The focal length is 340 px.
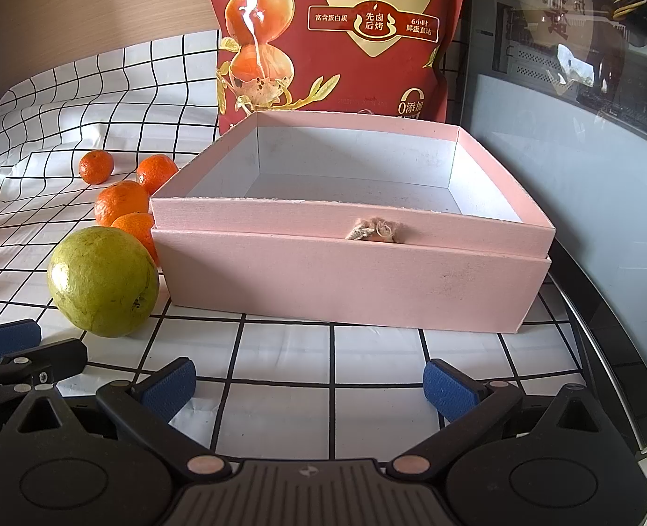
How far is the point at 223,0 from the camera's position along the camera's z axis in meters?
0.28

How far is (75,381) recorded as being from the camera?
0.14 metres

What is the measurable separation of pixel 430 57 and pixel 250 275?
0.25 m

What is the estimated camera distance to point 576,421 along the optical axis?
0.202ft

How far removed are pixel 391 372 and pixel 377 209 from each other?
0.251 ft

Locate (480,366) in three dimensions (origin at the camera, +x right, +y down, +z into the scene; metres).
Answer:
(0.081, 0.052, 0.160)

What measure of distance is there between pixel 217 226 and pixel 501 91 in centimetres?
26.8

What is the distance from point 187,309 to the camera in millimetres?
187

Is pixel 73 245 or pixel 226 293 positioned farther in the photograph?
pixel 226 293

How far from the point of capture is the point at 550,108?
0.18 meters

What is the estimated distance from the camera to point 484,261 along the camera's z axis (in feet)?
0.50

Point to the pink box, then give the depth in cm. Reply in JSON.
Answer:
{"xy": [352, 283], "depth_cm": 16.6}

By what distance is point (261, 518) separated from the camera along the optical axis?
0.133 ft

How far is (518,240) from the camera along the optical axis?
145 mm

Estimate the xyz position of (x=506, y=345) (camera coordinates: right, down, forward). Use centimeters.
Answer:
(10.2, 4.4, 17.1)

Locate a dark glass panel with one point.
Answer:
[585,199]

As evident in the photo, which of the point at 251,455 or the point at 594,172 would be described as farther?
the point at 594,172

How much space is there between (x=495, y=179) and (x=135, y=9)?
0.48 meters

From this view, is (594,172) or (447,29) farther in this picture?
(447,29)

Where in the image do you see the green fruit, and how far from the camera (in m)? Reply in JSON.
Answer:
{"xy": [104, 281], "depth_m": 0.137}
